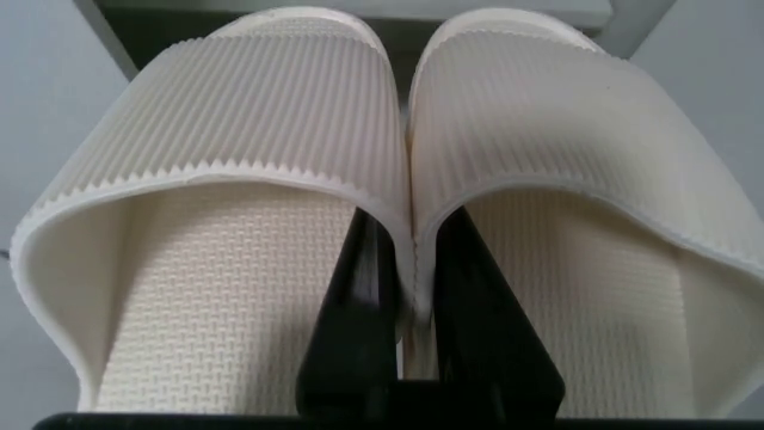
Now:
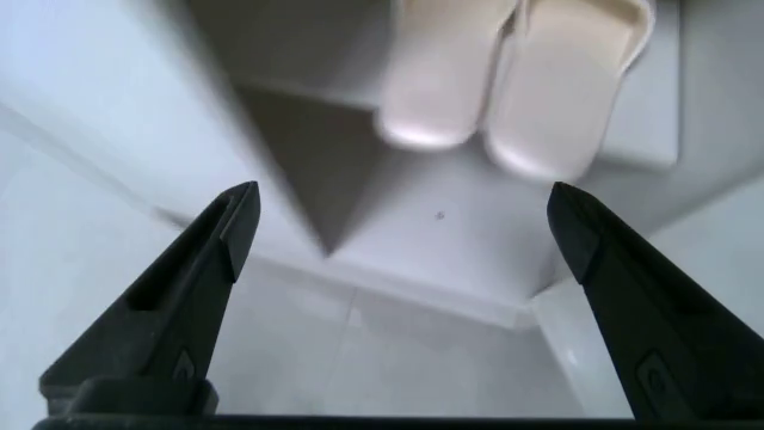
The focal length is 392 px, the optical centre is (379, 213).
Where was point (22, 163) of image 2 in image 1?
out of view
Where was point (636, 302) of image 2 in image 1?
on the gripper
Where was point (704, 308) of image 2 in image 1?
on the gripper
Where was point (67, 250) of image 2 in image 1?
out of view
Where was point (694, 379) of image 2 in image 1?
on the gripper
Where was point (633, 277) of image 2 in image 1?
on the gripper
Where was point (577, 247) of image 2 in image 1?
on the gripper
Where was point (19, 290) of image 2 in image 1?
out of view
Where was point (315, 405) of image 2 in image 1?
out of view
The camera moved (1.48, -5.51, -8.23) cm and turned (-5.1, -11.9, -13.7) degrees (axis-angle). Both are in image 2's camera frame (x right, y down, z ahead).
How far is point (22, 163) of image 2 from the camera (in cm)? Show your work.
Same point in image 1: out of view, so can't triangulate
Depth by eye ≈ 74.9 cm
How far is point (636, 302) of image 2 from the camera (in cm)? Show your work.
Same point in image 1: it moves with the camera, so can't triangulate
Depth by eye ≈ 8.6 cm
